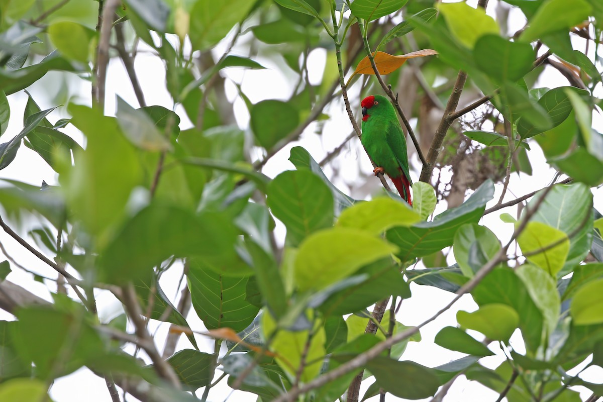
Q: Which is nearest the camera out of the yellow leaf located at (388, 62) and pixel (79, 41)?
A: Pixel (79, 41) is closest.
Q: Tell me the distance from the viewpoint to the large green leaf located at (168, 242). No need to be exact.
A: Roughly 65 centimeters.
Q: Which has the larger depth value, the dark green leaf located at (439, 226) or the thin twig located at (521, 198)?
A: I think the thin twig.
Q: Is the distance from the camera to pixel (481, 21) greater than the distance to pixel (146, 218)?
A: Yes
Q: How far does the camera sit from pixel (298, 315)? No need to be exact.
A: Around 68 centimeters.
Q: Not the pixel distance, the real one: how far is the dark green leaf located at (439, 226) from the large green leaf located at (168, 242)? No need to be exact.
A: Somewhere around 27 centimeters.
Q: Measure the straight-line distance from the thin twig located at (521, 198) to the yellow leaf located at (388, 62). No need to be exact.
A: Around 24 centimeters, point to point.
